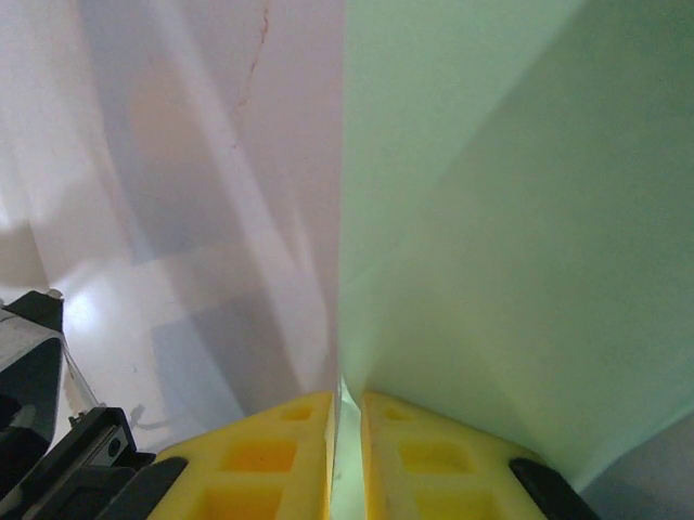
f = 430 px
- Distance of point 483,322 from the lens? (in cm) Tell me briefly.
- It's 6.7 centimetres away.
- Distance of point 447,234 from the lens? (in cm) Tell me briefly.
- It's 6.7 centimetres away.
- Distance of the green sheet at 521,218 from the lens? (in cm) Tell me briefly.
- It's 5.7 centimetres away.
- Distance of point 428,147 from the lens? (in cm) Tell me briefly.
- It's 6.5 centimetres away.
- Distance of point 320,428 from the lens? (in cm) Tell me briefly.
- It's 7.4 centimetres away.
